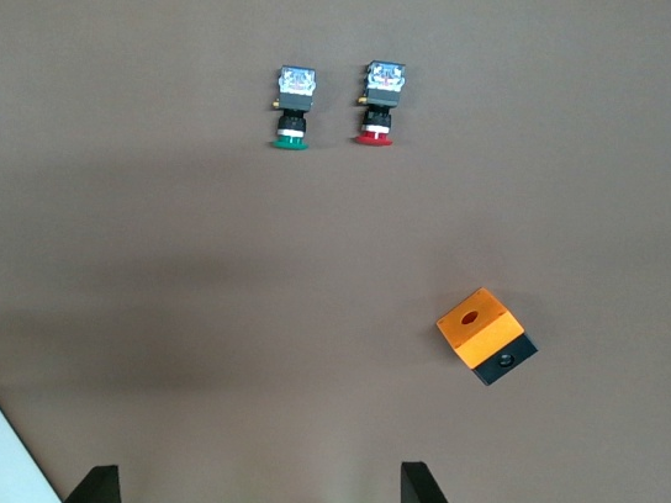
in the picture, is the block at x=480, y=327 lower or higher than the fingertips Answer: Higher
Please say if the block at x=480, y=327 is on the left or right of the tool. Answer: Right
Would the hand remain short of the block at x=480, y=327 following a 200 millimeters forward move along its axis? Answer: Yes
